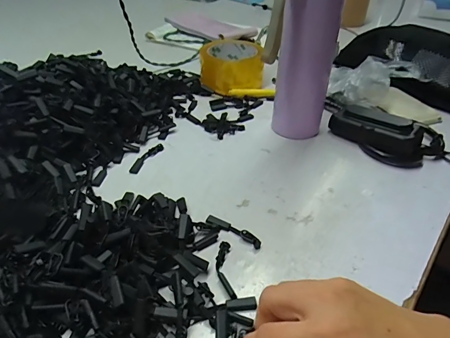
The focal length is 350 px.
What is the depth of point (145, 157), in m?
0.417
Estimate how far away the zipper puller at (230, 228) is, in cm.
33.0
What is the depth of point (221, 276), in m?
0.294
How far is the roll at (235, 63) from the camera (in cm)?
57.5
